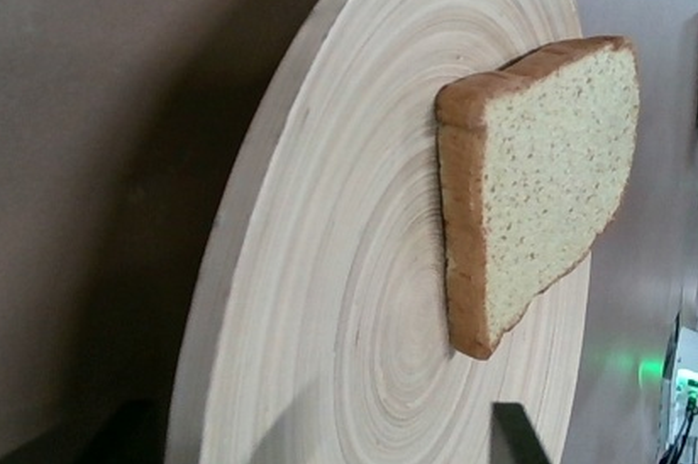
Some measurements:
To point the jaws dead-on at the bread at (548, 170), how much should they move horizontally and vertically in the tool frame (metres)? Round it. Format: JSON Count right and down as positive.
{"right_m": 0.09, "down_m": -0.05}
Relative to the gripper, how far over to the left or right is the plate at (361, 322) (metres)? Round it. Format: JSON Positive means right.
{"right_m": 0.01}
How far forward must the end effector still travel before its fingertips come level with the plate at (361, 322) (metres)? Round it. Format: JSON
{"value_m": 0.05}
